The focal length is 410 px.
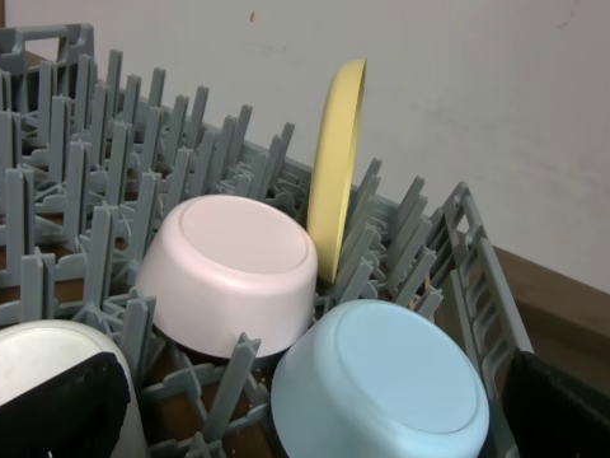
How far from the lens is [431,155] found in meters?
0.578

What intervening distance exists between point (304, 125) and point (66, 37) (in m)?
0.303

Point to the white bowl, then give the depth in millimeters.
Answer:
(228, 275), 223 millimeters

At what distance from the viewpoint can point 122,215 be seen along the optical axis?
1.146ft

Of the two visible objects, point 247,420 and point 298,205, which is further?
point 298,205

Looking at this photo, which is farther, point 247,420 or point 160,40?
point 160,40

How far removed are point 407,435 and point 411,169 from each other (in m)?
0.464

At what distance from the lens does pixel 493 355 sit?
0.278m

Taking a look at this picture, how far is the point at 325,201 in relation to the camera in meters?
0.270

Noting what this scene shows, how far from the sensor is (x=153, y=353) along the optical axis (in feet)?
0.853

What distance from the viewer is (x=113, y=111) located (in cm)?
47.7

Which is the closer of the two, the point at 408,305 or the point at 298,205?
the point at 408,305

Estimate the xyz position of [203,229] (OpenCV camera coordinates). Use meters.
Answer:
(-0.060, 0.000, 0.246)

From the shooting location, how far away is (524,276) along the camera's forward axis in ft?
1.865

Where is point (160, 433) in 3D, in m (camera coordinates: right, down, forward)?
(-0.080, 0.113, 0.229)

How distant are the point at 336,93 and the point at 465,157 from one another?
361 millimetres

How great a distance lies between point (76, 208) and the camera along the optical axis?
30.5 centimetres

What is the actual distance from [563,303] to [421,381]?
0.446 meters
